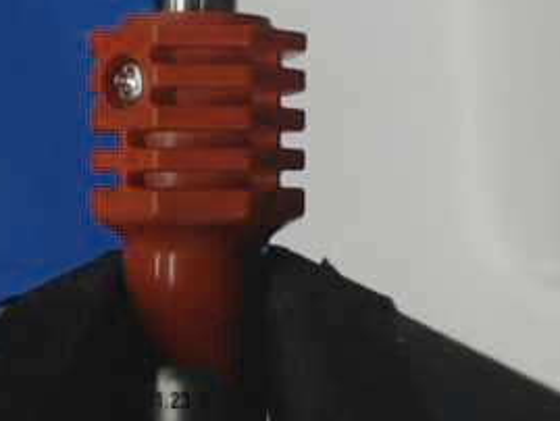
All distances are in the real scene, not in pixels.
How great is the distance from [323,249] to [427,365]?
24.4cm

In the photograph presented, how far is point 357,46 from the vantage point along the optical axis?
1.207ft

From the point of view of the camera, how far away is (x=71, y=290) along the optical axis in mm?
130

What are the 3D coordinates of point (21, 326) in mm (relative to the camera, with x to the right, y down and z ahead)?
(-22, 10, 117)

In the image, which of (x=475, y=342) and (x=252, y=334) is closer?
(x=252, y=334)

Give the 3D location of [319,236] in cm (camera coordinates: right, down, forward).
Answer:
(1.0, 0.7, 35.1)

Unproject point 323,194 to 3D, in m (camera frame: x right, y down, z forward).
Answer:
(0.011, -0.004, 0.355)

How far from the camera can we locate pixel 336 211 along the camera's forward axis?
353mm

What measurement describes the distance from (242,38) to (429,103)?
0.721ft

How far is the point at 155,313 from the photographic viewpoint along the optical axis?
14.9 centimetres

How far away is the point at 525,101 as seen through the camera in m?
0.352

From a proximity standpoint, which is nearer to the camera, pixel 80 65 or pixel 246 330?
pixel 246 330

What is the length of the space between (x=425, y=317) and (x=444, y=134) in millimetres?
50

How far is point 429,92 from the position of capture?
1.193ft

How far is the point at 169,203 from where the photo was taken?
14.4cm

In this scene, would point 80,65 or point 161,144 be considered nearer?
point 161,144

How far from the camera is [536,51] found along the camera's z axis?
0.355 metres

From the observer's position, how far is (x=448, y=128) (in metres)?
0.360

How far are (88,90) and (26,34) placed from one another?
2.5 cm

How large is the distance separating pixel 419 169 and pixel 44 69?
105 millimetres

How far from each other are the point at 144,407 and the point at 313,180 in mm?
210
